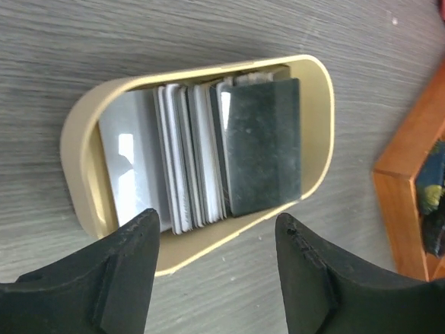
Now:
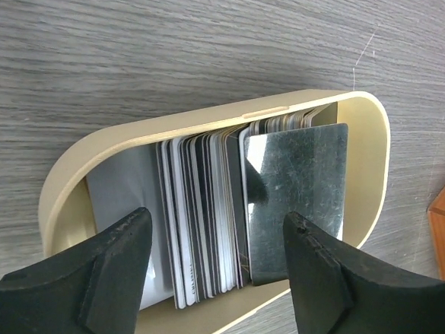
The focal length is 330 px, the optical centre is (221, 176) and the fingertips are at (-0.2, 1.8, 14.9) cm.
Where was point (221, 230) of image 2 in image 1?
[206, 166]
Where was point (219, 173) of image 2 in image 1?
[203, 117]
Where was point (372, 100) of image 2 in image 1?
[317, 63]
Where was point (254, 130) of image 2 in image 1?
[228, 84]
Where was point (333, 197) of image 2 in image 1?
[292, 139]
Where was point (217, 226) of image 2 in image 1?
[203, 162]
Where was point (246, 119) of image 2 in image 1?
[222, 69]
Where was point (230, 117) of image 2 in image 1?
[211, 68]
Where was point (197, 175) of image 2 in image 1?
[186, 118]
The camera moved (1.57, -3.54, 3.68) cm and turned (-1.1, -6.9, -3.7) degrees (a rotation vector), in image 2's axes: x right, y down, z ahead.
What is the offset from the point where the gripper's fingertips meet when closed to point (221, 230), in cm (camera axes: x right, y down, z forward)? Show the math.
In image 1: (206, 166)
Lens distortion: small
Without the rotation = (206, 166) rotated by (1.1, 6.9, 3.7) degrees = (247, 160)
Disparity in y = 160 - 230 = -70 px
Pixels from centre = 160 - 176 = -16 px
Depth = (focal length · move down - pixels from centre · move ahead) / disparity = (330 · (-3.54) - (-16) · 3.68) / (-70) = (-1168.2 - (-58.88)) / (-70) = -1109.32 / (-70) = 15.8 cm
Right of the camera = (x - centre x) · depth / focal length = (221 - 221) · 15.8 / 330 = 0.0 cm
Down from the camera = (y - centre y) · depth / focal length = (230 - 176) · 15.8 / 330 = 2.6 cm
Offset = (right, down, depth) - fingertips = (0.0, 2.6, 15.8) - (-0.2, 1.8, 14.9) = (0.2, 0.8, 0.9) cm
Would the fingertips close on that exact spot? maybe
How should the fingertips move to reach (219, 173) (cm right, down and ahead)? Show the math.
In image 1: (203, 117)
Lens distortion: small
Without the rotation = (203, 117) rotated by (1.1, 6.9, 3.7) degrees = (247, 111)
Disparity in y = 111 - 173 = -62 px
Pixels from centre = 111 - 176 = -65 px
Depth = (focal length · move down - pixels from centre · move ahead) / disparity = (330 · (-3.54) - (-65) · 3.68) / (-62) = (-1168.2 - (-239.2)) / (-62) = -929 / (-62) = 15.0 cm
Right of the camera = (x - centre x) · depth / focal length = (219 - 221) · 15.0 / 330 = -0.1 cm
Down from the camera = (y - centre y) · depth / focal length = (173 - 176) · 15.0 / 330 = -0.1 cm
Offset = (right, down, depth) - fingertips = (-0.1, -0.1, 15.0) - (-0.2, 1.8, 14.9) = (0.1, -1.9, 0.1) cm
Would the fingertips close on that exact spot? no
